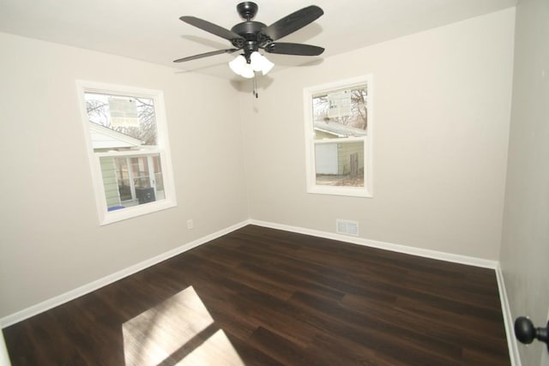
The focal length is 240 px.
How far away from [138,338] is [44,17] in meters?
2.61

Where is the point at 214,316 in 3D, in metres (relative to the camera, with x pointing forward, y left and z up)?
(2.08, 0.51, -1.14)

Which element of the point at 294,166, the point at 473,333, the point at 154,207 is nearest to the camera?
the point at 473,333

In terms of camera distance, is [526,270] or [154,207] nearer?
[526,270]

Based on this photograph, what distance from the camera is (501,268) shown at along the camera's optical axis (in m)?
2.34

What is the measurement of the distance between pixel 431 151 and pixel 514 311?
5.21 feet

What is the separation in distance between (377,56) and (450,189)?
1.72 meters

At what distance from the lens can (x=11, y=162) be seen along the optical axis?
2121 millimetres

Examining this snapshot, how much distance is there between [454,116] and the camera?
8.27 ft

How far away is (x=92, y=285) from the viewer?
259cm

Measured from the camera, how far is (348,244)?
335 centimetres

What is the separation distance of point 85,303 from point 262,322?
1777 millimetres

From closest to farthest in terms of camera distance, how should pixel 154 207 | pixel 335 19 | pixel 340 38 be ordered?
pixel 335 19 < pixel 340 38 < pixel 154 207

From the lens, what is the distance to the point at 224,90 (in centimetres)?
393

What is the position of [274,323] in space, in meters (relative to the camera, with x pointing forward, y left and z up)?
(1.96, 0.00, -1.13)

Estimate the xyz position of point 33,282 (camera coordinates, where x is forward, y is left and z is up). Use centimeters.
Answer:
(226, 222, -92)

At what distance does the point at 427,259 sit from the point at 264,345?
2144 millimetres

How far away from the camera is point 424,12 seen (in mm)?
2186

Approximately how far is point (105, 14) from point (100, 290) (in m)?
2.60

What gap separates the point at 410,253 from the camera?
2975 millimetres

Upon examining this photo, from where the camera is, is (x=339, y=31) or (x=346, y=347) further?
(x=339, y=31)

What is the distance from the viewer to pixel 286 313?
6.79 ft

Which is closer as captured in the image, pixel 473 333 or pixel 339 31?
pixel 473 333
